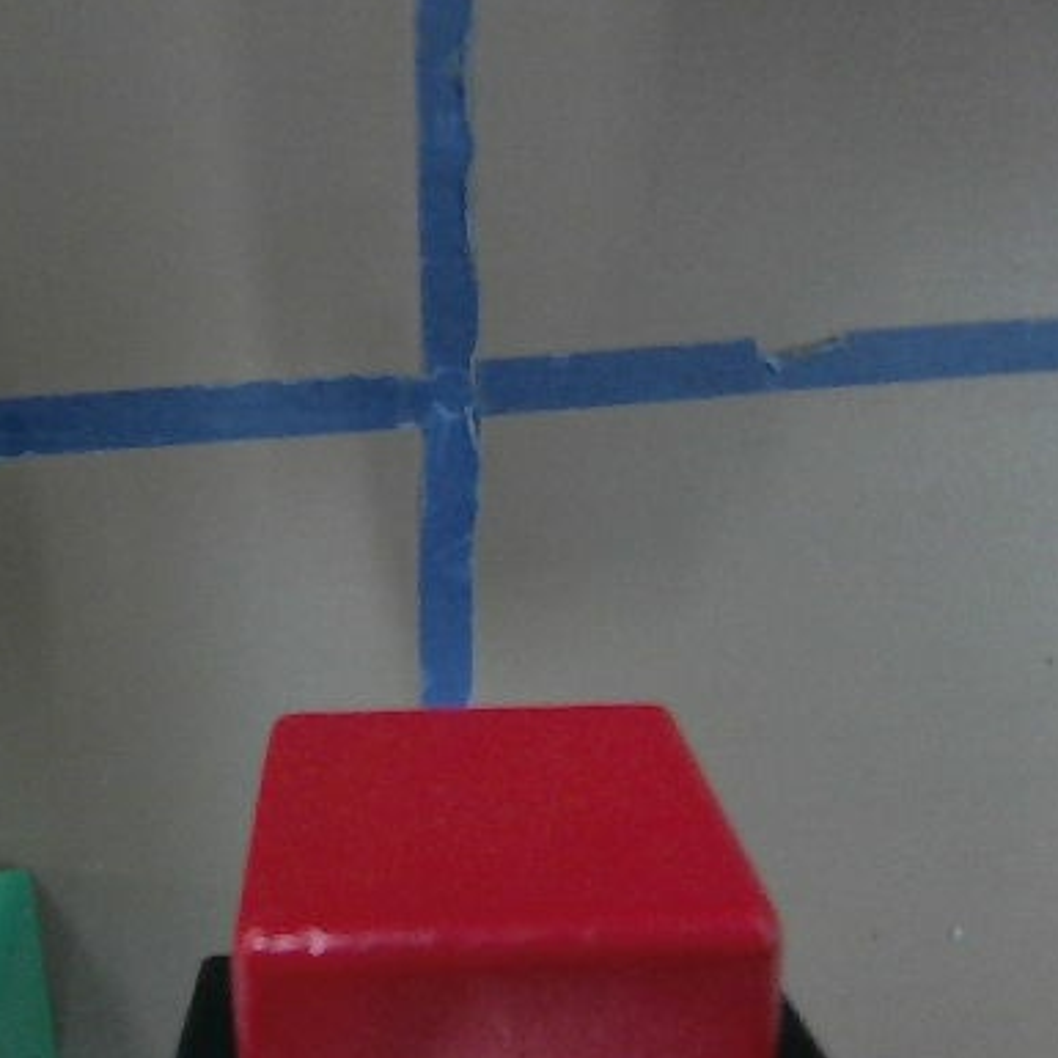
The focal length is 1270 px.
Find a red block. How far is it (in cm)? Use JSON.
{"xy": [509, 938], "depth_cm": 11.4}
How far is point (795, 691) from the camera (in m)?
0.246
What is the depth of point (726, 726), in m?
0.246
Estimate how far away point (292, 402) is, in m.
0.213
